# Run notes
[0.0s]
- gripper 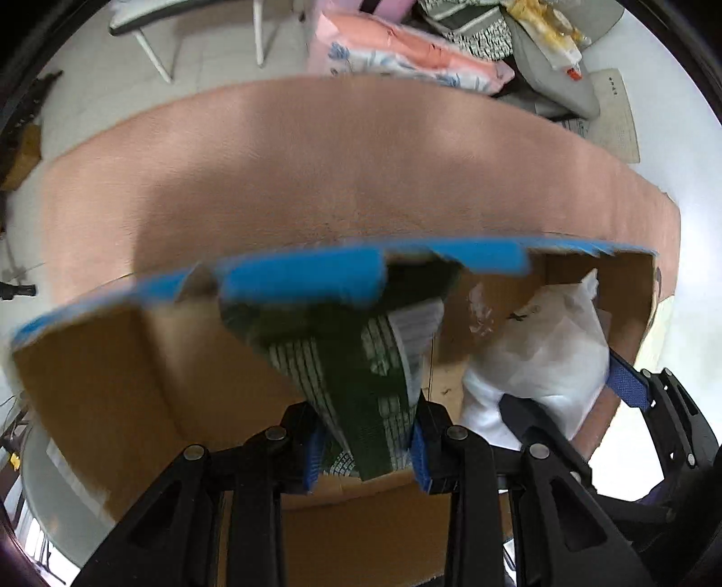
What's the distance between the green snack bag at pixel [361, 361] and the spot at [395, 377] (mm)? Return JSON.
{"value_mm": 12}
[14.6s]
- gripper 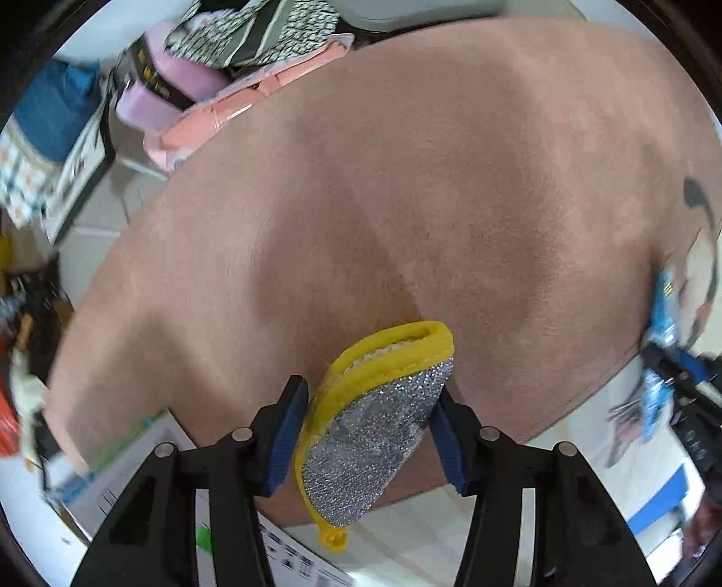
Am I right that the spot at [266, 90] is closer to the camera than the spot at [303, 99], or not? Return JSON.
{"value": false}
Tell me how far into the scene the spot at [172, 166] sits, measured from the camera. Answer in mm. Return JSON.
{"value_mm": 456}
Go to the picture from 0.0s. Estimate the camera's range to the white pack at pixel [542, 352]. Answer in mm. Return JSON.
{"value_mm": 96}
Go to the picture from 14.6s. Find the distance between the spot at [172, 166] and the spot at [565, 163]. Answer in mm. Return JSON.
{"value_mm": 687}
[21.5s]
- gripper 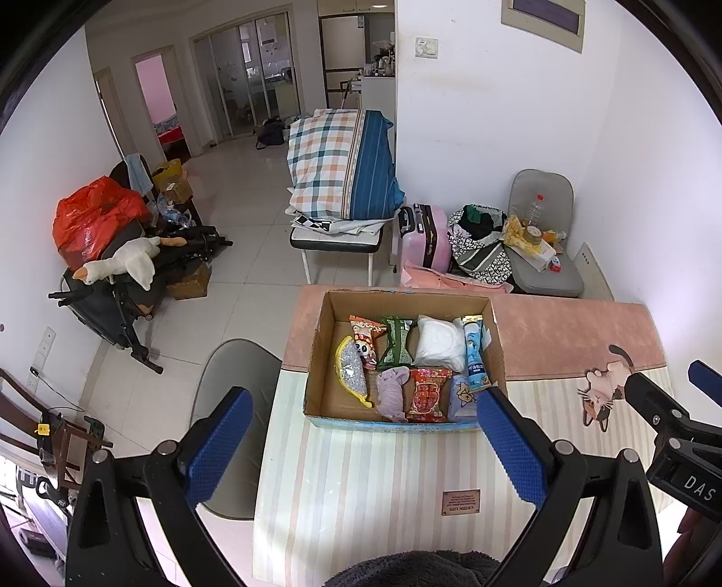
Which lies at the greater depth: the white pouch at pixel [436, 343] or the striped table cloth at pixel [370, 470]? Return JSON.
{"value": "white pouch"}
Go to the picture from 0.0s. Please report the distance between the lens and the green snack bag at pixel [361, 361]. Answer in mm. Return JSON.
{"value_mm": 80}
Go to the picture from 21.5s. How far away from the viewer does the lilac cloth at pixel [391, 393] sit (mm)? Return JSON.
{"value_mm": 482}
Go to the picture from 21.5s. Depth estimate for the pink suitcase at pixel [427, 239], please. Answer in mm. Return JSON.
{"value_mm": 1143}
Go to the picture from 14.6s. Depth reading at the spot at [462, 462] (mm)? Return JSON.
{"value_mm": 67}
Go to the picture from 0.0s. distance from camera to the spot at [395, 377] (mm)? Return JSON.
{"value_mm": 82}
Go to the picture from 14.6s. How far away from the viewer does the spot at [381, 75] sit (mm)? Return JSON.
{"value_mm": 80}
